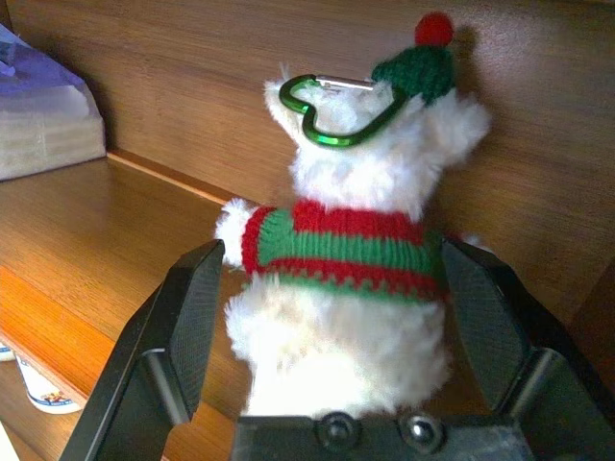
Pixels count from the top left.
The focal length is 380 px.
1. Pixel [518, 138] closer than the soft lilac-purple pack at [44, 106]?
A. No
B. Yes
B
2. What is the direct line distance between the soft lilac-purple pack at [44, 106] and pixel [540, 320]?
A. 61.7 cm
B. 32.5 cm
B
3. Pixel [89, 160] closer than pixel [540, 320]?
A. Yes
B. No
B
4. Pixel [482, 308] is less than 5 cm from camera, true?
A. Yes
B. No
B
